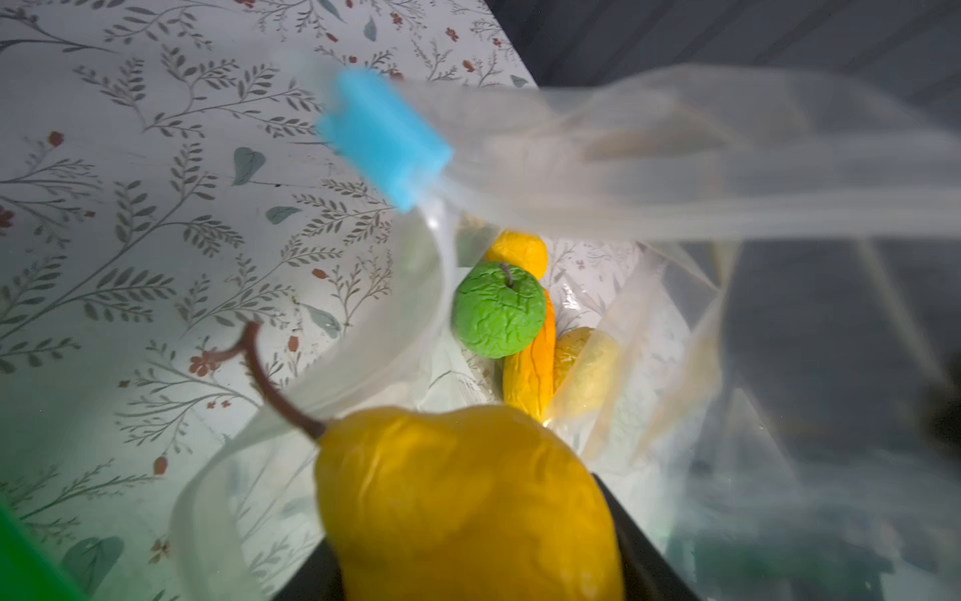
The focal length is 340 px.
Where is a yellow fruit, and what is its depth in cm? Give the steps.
Pixel: (518, 249)
Opposite edges: (494, 242), (547, 261)
Apparent span = √((547 - 494)² + (261 - 242)²) = 56 px
Physical span ≈ 5.0 cm
Distance from the camera = focal length · physical span / apparent span = 340 · 5.0 / 56 = 30.4 cm
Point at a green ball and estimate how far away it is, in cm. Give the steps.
Pixel: (498, 311)
Opposite edges: (491, 357), (507, 264)
Apparent span = √((507 - 491)² + (357 - 264)²) = 94 px
Physical span ≈ 6.4 cm
Distance from the camera = focal length · physical span / apparent span = 340 · 6.4 / 94 = 23.1 cm
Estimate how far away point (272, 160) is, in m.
0.251
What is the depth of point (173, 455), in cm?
18.1
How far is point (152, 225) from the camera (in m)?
0.203
